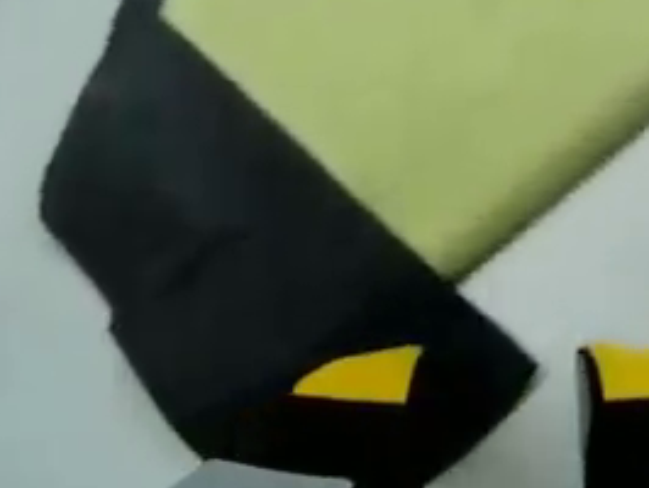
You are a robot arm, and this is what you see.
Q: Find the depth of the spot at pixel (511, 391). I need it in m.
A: ~0.125 meters
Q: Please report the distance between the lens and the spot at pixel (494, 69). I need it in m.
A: ~0.173 meters
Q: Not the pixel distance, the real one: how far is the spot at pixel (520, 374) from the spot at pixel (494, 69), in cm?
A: ~11.0 centimeters
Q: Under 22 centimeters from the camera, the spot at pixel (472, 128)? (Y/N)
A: Y
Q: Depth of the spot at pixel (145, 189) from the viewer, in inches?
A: ~8.4 inches
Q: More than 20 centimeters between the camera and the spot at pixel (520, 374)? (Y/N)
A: N
